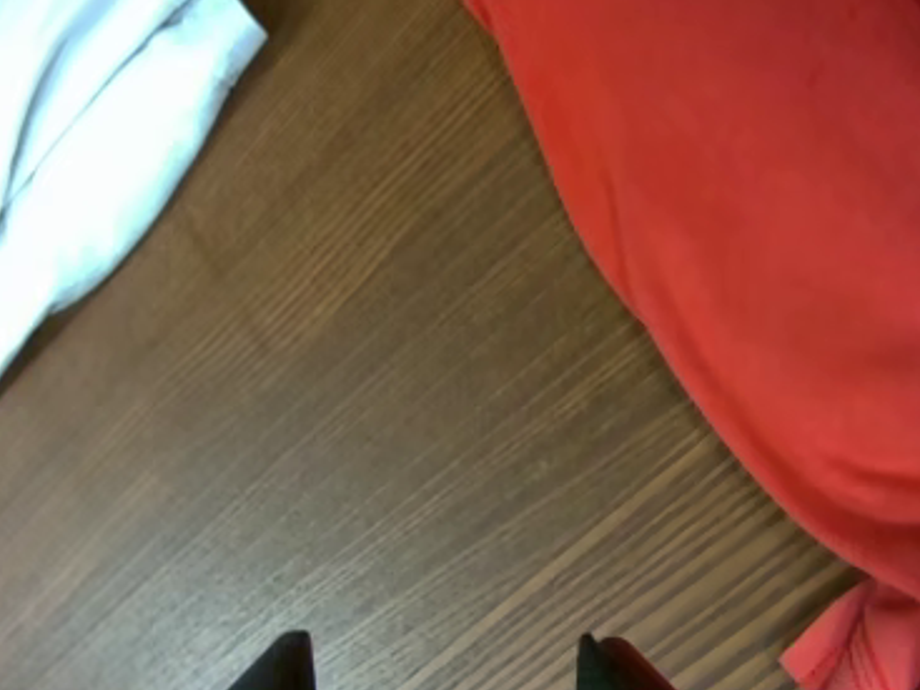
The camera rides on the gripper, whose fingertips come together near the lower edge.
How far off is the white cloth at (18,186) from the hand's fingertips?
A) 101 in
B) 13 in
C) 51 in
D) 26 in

B

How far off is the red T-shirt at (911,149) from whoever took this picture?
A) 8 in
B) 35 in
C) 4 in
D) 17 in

A

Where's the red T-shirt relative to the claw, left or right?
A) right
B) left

A

